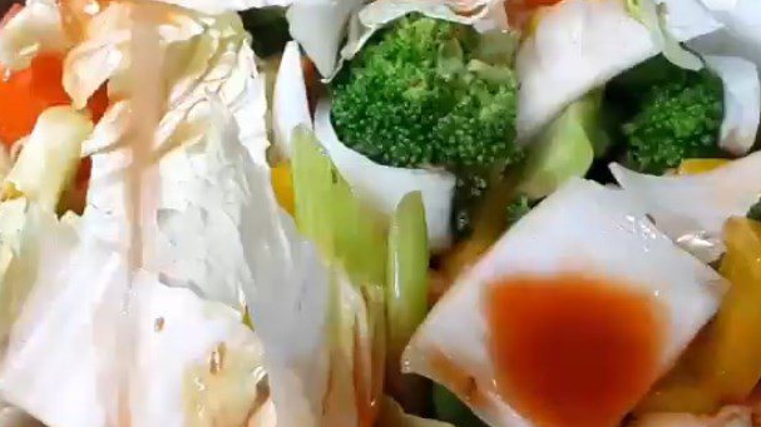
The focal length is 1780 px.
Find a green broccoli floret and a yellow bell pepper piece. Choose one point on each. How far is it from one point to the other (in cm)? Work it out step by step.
Green broccoli floret: at (430, 97), depth: about 31.2 cm
Yellow bell pepper piece: at (736, 326), depth: about 29.5 cm
Difference across the image: about 6.4 cm
Depth difference = 31.2 - 29.5 = 1.7 cm
Distance = sqrt(difference across the image^2 + depth difference^2) = sqrt(6.4^2 + 1.7^2) = 6.6 cm
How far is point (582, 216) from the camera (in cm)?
29.7
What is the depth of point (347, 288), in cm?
30.2
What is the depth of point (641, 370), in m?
0.29
